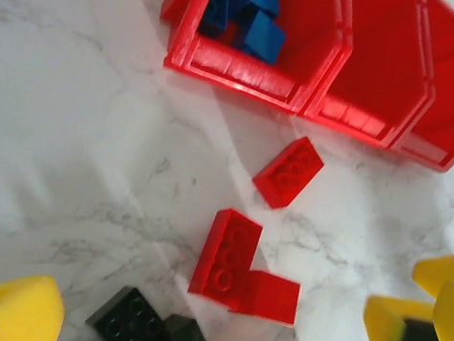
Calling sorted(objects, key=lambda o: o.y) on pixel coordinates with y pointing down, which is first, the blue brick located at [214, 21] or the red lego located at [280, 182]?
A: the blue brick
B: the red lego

A

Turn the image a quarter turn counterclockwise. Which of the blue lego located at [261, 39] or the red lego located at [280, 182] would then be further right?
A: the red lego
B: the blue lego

A

